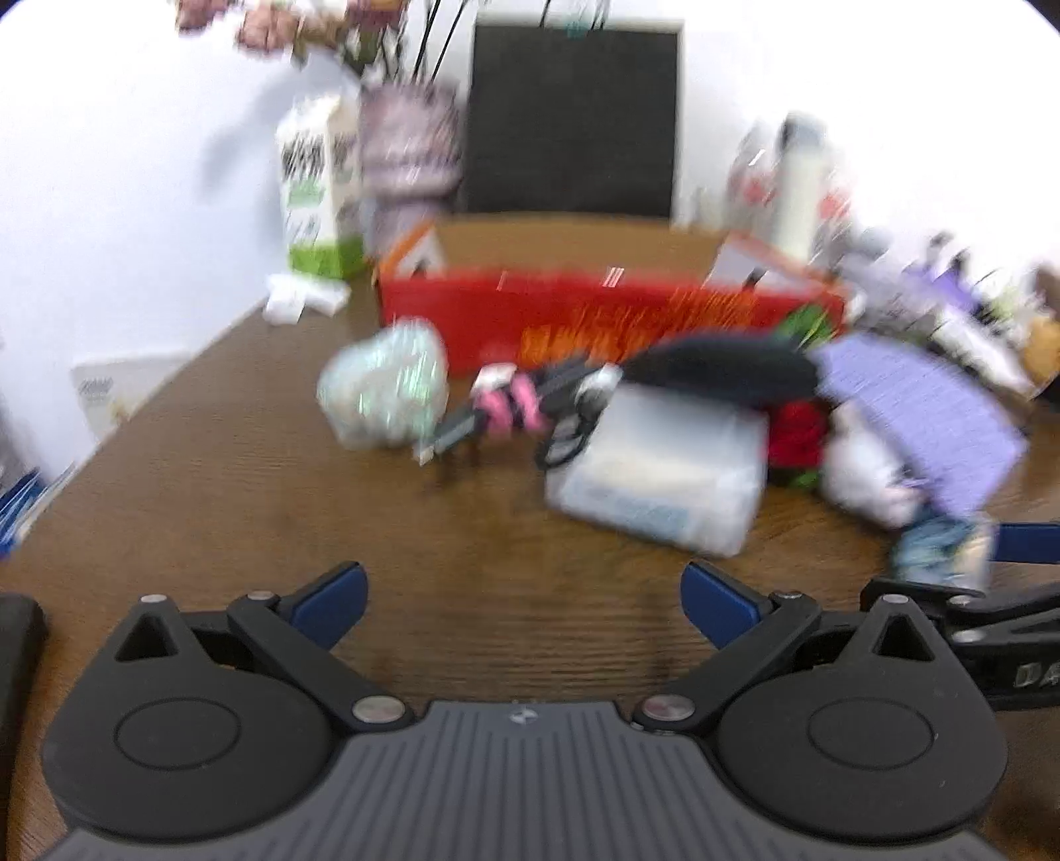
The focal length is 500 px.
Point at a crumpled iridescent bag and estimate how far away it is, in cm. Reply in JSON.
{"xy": [381, 392], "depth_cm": 22.1}
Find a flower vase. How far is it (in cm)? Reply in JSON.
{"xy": [411, 159], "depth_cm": 49.6}
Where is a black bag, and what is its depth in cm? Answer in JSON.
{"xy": [574, 118], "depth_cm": 48.2}
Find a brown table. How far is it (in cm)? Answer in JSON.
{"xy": [232, 463], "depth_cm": 23.7}
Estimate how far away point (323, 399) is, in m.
0.230
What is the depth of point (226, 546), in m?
0.187
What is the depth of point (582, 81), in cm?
45.7
